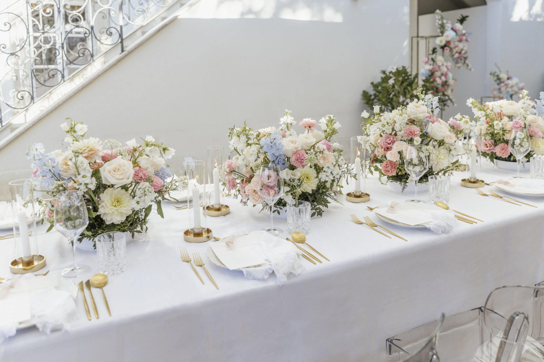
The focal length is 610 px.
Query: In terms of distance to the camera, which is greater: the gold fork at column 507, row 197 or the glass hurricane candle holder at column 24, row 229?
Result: the gold fork
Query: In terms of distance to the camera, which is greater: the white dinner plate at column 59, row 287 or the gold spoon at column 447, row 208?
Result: the gold spoon
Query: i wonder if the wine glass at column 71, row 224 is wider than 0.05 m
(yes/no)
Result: yes
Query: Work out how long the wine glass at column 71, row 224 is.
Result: 0.22 m
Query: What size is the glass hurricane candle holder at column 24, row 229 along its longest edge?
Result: 0.25 m
